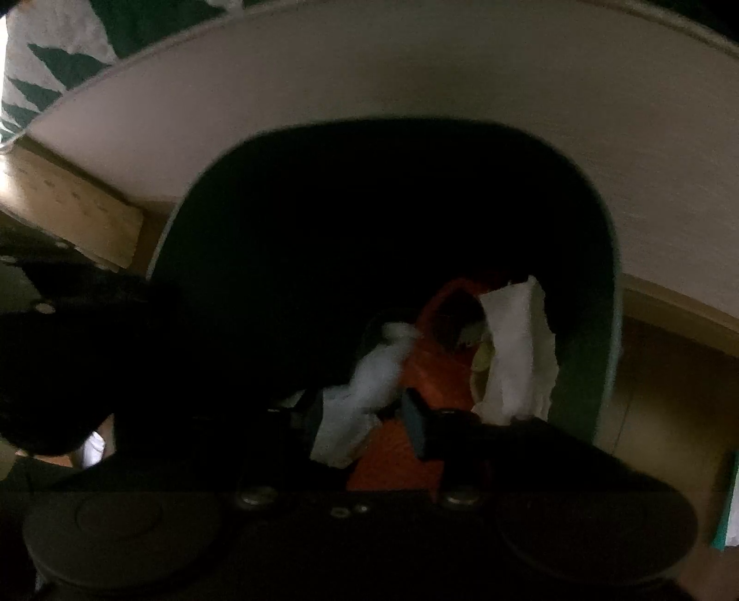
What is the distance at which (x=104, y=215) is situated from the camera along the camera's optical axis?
63.6 centimetres

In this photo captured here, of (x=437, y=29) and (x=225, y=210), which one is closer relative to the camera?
(x=437, y=29)

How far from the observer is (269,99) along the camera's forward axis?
218 mm

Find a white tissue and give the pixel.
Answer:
(360, 393)

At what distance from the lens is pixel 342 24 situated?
130mm

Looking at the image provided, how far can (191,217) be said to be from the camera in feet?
0.55

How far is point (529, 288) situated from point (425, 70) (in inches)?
5.29

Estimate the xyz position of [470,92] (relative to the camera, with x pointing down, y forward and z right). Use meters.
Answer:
(-0.124, 0.155, 0.060)

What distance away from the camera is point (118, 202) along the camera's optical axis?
660 mm

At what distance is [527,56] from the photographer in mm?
113

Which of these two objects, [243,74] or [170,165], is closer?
[243,74]

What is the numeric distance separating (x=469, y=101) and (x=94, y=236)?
85.8 cm

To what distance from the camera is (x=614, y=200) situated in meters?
0.18

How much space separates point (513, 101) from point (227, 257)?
193 millimetres

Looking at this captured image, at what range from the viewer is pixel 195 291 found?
0.601ft

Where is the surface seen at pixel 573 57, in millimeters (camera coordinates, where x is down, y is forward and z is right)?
(-118, 99, 96)

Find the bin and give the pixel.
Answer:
(596, 259)

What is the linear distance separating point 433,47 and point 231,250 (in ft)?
0.55

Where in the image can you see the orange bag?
[430, 370]

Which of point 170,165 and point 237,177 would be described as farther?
point 170,165
